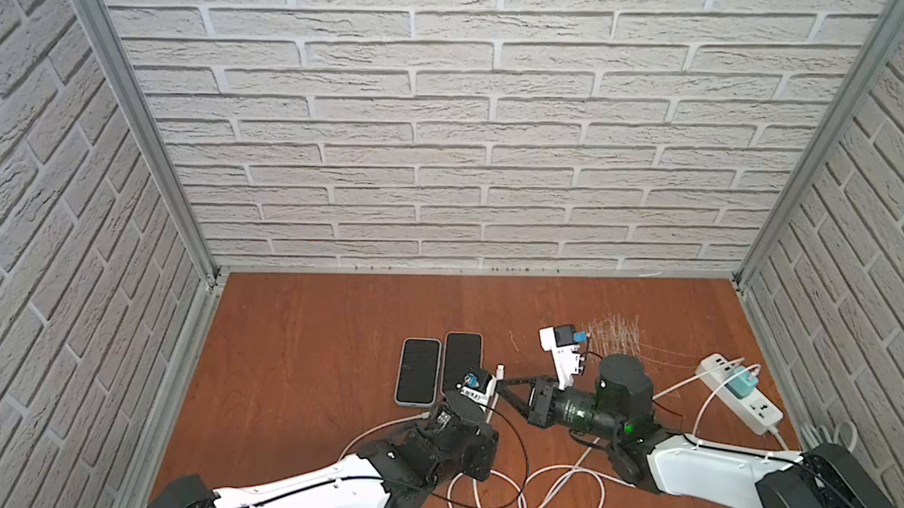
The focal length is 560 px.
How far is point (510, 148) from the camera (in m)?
1.039
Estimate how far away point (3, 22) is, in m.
0.685
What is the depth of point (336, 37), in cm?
88.1
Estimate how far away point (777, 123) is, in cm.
99.5
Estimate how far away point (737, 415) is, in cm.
100.5
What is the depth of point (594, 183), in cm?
109.3
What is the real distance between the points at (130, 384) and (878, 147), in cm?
129.7
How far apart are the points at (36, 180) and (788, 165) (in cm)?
122.4
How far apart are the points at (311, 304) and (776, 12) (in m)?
0.953
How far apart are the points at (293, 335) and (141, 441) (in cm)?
32.8
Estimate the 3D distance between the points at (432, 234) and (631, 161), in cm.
41.7
